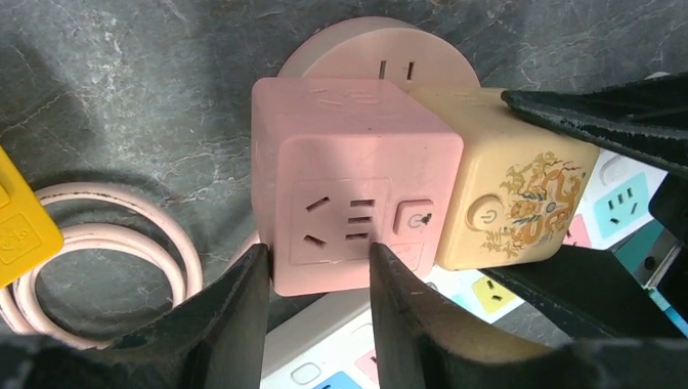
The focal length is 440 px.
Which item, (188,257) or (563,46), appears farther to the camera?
(563,46)

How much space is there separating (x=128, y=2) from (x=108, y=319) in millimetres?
165

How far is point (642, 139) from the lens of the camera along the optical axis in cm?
13.7

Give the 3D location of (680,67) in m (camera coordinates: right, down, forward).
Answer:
(0.198, -0.075, 0.268)

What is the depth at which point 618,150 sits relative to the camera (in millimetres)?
143

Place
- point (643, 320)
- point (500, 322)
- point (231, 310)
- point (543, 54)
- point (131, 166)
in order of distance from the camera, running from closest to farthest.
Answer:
point (231, 310)
point (643, 320)
point (131, 166)
point (543, 54)
point (500, 322)

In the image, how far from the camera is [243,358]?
0.294 feet

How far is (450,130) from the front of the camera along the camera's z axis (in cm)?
13.9

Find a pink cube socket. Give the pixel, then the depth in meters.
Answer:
(349, 199), 0.136 meters

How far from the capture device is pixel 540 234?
168mm

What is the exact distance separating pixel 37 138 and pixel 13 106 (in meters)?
0.015

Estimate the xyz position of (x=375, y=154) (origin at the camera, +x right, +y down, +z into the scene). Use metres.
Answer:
(0.009, -0.012, 0.132)

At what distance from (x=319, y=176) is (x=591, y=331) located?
0.375 ft

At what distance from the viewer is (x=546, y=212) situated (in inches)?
6.43

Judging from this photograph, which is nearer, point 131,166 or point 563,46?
point 131,166

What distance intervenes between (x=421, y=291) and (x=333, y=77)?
0.108 m

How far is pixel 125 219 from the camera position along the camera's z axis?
0.212m

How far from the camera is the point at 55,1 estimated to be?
16.2cm
